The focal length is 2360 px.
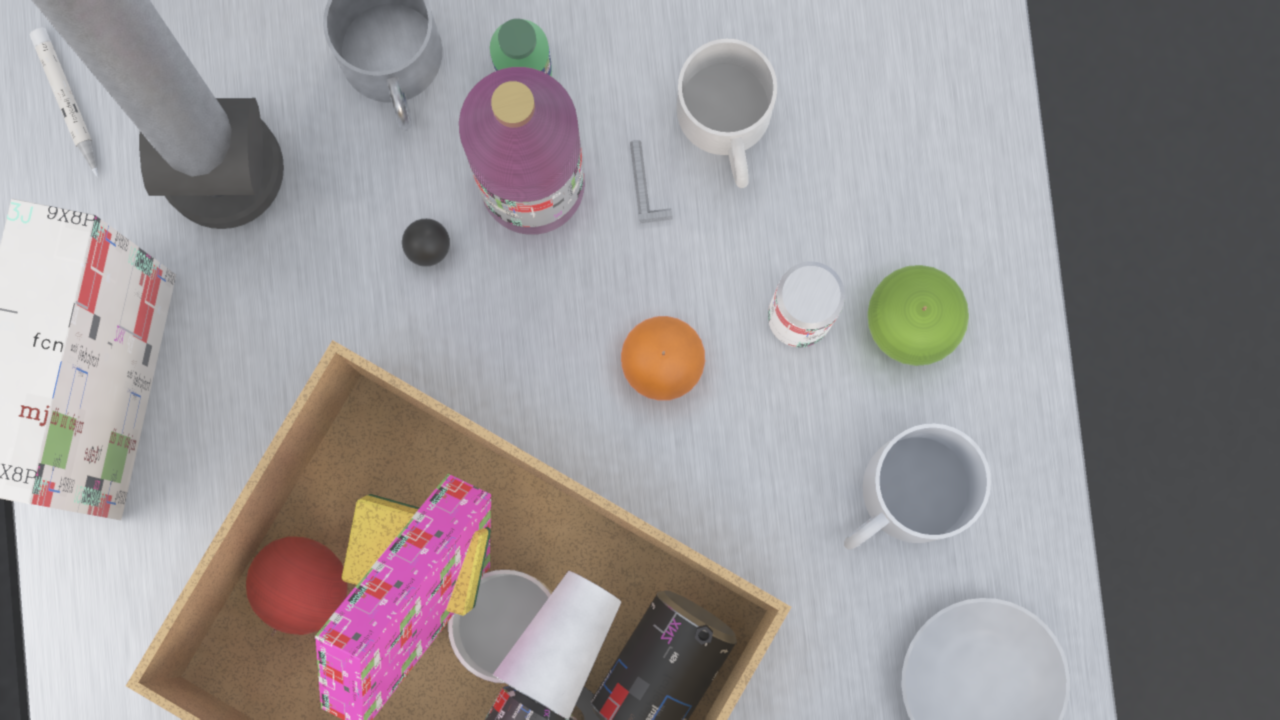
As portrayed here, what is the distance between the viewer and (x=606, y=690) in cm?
185.7

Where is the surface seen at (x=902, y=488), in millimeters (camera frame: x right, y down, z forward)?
(216, 106, 1935)

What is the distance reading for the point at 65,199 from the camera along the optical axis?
196.5cm

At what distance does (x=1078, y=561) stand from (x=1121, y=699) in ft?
2.873

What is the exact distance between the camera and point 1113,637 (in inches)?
108.69

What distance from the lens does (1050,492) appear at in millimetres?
1939

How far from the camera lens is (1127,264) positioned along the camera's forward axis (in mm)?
2808

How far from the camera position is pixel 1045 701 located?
190.4 centimetres

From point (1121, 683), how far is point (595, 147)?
44.65 inches

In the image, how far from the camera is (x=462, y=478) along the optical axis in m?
1.937

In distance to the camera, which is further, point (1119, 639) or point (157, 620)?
point (1119, 639)

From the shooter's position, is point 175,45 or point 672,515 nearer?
point 175,45

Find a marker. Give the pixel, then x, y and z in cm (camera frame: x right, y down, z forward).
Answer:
(63, 95), at (-48.0, -22.0, 196.0)

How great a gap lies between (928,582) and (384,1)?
2.169ft

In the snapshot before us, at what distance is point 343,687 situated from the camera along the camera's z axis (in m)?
1.719

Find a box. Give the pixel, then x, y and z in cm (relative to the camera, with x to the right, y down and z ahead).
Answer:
(399, 603), at (-17.5, 17.7, 171.4)

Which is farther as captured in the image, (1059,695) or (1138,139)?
(1138,139)

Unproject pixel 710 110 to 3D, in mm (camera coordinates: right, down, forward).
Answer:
(59, -209, 1969)

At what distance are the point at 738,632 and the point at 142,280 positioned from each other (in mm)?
555
